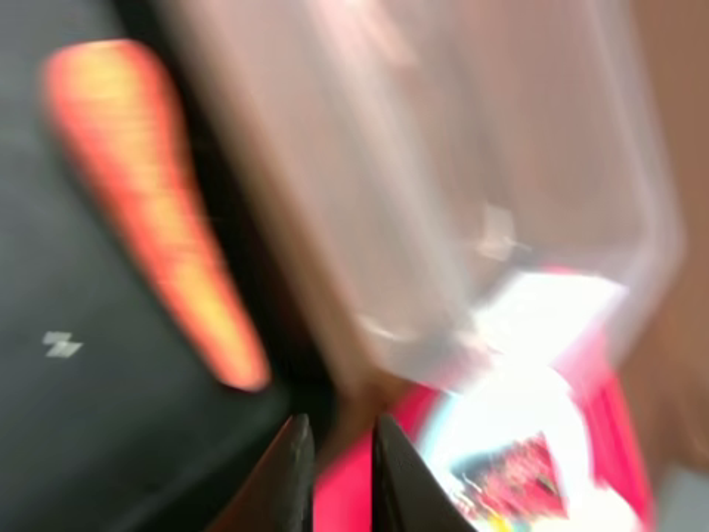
Need depth of the spot at pixel (49, 36) from the camera. [cm] Answer: 18.3
the depth at the spot at pixel (155, 234)? [cm] Answer: 18.1
i need the depth for the spot at pixel (678, 25)
[cm] Answer: 40.9
Which one's nearer, the spot at pixel (485, 102) or the spot at pixel (598, 42)? Answer: spot at pixel (485, 102)
What is the distance between the camera and the spot at pixel (625, 371)? [cm] Answer: 45.6
